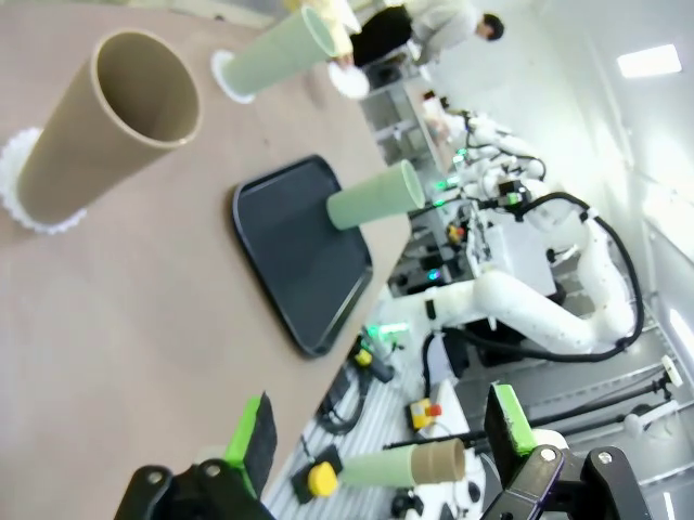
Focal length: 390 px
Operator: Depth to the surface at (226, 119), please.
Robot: 20.3 inches
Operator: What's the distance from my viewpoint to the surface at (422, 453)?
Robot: 27.2 inches
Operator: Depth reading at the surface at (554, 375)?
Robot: 135.3 inches
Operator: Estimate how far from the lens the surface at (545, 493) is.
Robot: 3.2 inches
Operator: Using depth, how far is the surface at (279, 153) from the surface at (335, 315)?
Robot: 10.9 inches
